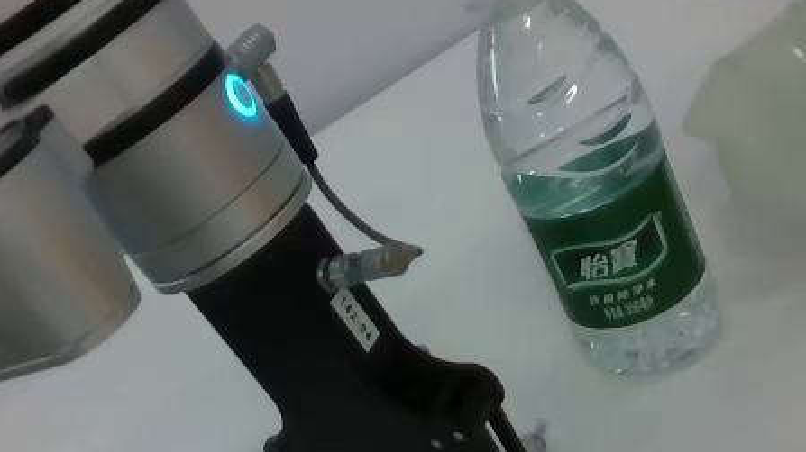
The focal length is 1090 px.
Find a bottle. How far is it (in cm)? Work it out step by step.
Location: (592, 177)
Edges: (504, 177), (654, 117)
Size in the image = √((654 − 504)² + (177 − 117)²) = 162 px
Physical size ≈ 5.8 cm
Depth = focal length × physical size ÷ size in the image = 1090 × 5.8 ÷ 162 = 39.0 cm
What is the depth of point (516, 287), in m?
0.538
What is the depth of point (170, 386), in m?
0.621
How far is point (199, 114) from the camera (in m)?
0.276
